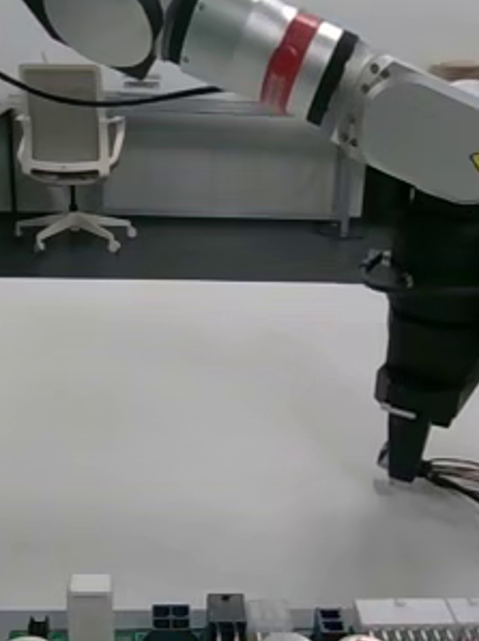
Operator: I want to know how far point (392, 592) is from the camera. No need to be exact.
Robot: Close to 54 centimeters.
Operator: Camera distance of point (338, 5)? No need to be exact.
Robot: Its depth is about 484 centimeters.
Operator: Does the gap between the lens and point (426, 545) exceed 26 centimeters? Write 1 for yes and 0 for no.
Robot: 1
Operator: i need the depth for point (349, 426)
No need to be exact.
Robot: Roughly 80 centimeters from the viewpoint.
